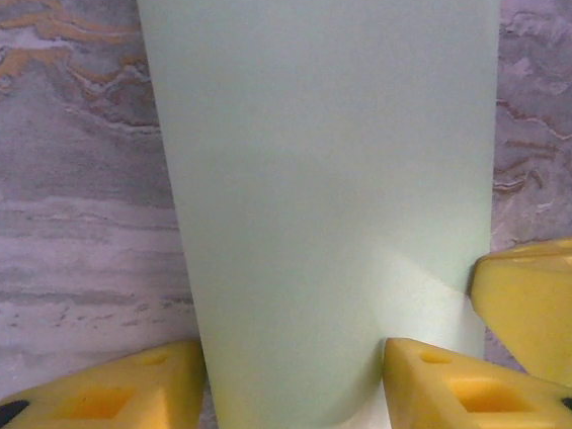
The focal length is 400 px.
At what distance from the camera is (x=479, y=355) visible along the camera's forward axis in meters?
0.13

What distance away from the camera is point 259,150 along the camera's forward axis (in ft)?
0.24

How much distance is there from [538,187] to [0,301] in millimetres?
143

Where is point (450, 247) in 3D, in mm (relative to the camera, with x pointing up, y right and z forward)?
(-9, 44, 106)

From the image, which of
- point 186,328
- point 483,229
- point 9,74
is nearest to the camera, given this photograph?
point 9,74

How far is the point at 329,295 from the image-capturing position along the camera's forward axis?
8.4 centimetres

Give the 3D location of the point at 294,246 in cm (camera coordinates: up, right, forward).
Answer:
(-0.6, 0.2, 7.9)

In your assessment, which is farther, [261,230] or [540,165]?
[540,165]

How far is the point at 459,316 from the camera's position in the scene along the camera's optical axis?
0.381 feet

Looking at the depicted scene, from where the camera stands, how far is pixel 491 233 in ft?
0.39

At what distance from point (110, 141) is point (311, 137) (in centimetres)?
3.8

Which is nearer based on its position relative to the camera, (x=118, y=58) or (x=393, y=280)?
(x=118, y=58)

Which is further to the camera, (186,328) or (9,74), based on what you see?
(186,328)

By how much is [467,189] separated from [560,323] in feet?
0.12

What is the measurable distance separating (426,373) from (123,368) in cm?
5.7

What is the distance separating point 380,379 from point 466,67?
3.09 inches

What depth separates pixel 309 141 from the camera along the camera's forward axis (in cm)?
7.6

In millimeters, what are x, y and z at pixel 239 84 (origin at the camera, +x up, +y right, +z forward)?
(23, -8, 70)

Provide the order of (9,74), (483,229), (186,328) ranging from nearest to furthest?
(9,74), (186,328), (483,229)

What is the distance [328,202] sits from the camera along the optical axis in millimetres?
81

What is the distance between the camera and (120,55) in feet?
0.24

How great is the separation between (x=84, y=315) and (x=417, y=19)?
0.306 ft

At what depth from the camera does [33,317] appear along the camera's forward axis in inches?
3.06
